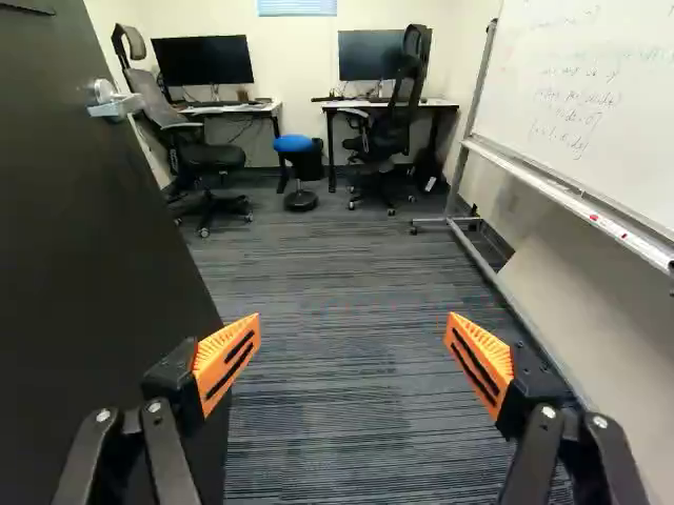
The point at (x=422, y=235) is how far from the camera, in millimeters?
roughly 1959 mm
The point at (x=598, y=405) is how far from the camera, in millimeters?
roughly 880 mm
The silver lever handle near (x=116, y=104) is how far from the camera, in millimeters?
roughly 472 mm
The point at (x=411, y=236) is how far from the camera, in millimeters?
roughly 1949 mm
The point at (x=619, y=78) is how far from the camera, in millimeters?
roughly 699 mm
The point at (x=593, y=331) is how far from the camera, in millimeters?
roughly 926 mm
